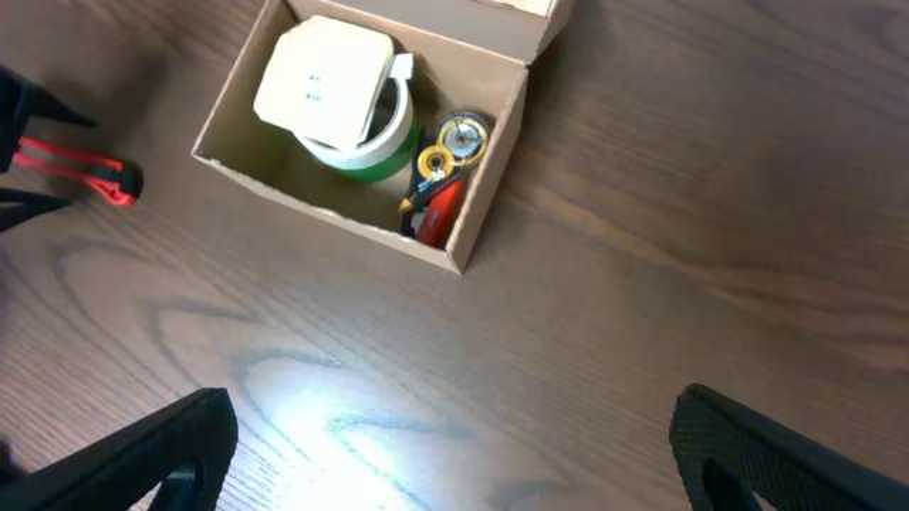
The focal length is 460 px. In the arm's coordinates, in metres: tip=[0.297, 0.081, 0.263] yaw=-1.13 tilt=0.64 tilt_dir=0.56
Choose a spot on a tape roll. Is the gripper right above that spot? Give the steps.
Tape roll: at (379, 156)
Going straight down, the gripper lands at: (481, 370)
Offset right in the image ≈ -0.072 m
Offset up in the image ≈ 0.154 m
Image right, in the arm's axes = (cos(yaw), sin(yaw)) = (cos(-1.13), sin(-1.13)) = (0.427, -0.904)
Image up, in the arm's axes = (-sin(yaw), cos(yaw)) = (0.904, 0.427)
Move = offset right × image right + offset up × image up = -0.072 × (0.427, -0.904) + 0.154 × (0.904, 0.427) = (0.108, 0.131) m
Target = tip + move = (0.297, 0.081) + (0.108, 0.131) = (0.405, 0.212) m
Length of the move = √(0.108² + 0.131²) = 0.170 m
Lined up (within 0.02 m)? 0.170 ≥ 0.02, so no
